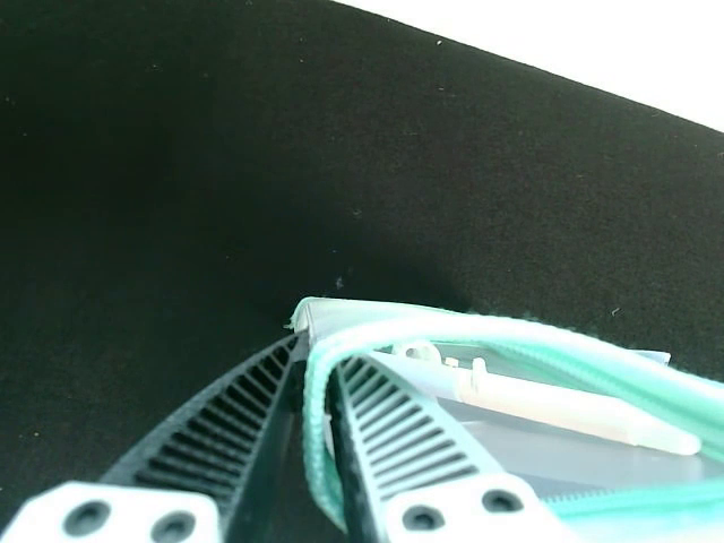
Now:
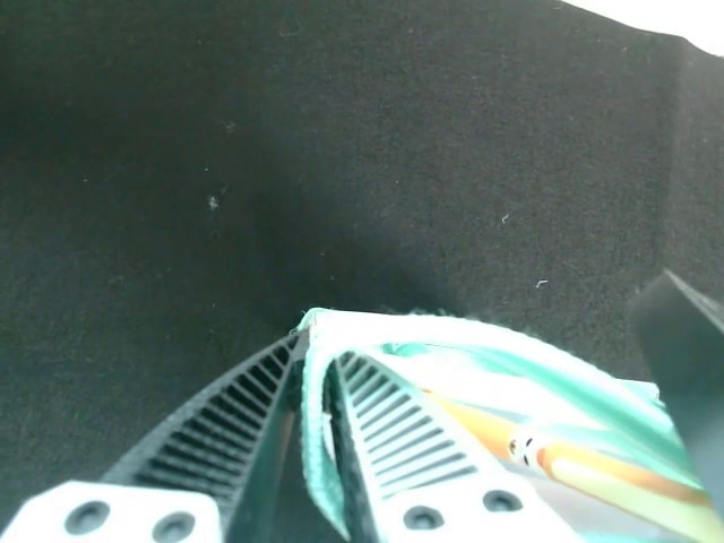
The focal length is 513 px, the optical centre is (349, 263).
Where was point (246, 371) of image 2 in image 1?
on the gripper
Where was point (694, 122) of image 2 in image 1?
out of view
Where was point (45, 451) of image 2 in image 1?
hidden
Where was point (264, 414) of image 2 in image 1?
on the gripper
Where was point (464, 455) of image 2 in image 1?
on the gripper
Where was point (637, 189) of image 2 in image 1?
out of view
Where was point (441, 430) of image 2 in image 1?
on the gripper
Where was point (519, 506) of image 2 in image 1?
on the gripper
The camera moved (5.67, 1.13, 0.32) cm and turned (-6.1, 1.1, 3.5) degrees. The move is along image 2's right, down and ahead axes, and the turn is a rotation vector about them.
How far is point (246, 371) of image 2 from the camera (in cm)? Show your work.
In image 1: it moves with the camera, so can't triangulate
Depth by eye ≈ 11.8 cm
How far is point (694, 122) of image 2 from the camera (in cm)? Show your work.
In image 1: out of view, so can't triangulate
Depth by eye ≈ 27.1 cm
